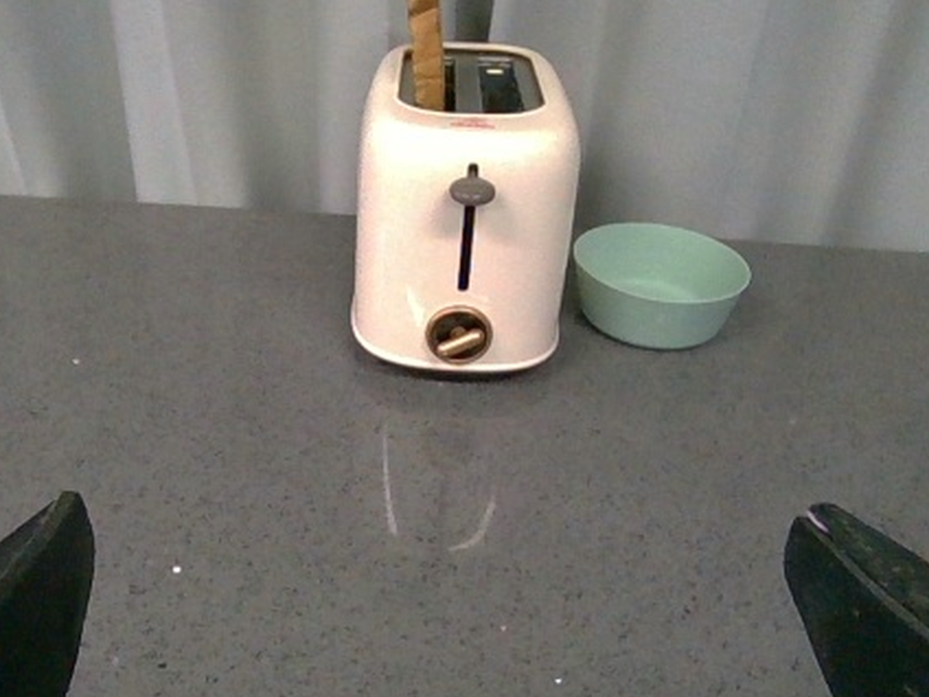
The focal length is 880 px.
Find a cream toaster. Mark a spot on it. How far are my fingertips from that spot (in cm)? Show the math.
Where the fingertips would meet: at (431, 530), depth ≈ 10.2 cm
Cream toaster: at (465, 218), depth ≈ 48.3 cm
Ahead = object depth − fingertip depth = 48.3 − 10.2 = 38.1 cm
Right of the fingertips ≈ 5.3 cm
Down from the fingertips ≈ -9.2 cm
Distance = √(ahead² + right² + down²) = √(38.1² + 5.3² + (-9.2)²) = 39.6 cm
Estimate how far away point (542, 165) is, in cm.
47.8
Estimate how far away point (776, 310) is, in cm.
65.0
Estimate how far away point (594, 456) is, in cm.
49.8
